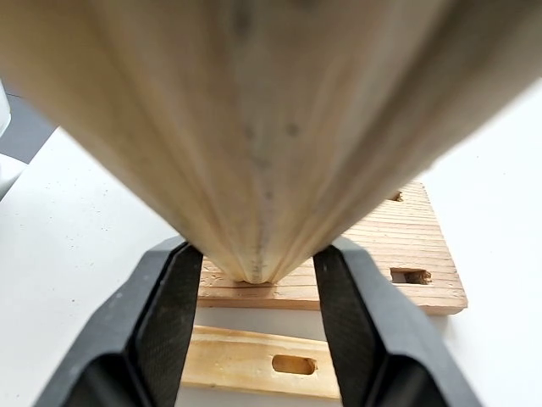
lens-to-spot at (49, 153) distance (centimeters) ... 24
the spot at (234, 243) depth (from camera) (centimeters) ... 7
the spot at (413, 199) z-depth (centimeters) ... 18
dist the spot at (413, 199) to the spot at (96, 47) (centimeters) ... 19
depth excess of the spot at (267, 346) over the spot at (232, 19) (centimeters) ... 11
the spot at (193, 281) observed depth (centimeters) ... 8
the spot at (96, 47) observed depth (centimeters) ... 3
